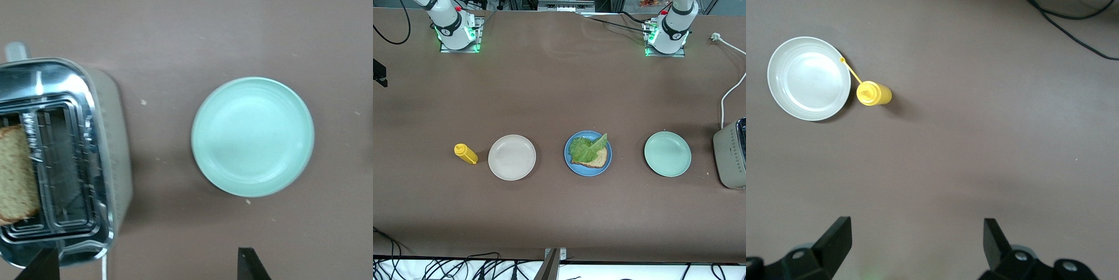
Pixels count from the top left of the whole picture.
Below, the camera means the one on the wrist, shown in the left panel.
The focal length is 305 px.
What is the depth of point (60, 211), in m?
0.364
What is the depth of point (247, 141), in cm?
52.0
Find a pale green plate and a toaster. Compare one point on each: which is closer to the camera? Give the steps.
Pale green plate: pixel (252, 136), depth ~ 51.9 cm
Toaster: pixel (107, 144), depth ~ 36.2 cm
Compare the depths: 36.2 < 51.9
Answer: toaster
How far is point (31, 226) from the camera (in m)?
0.363
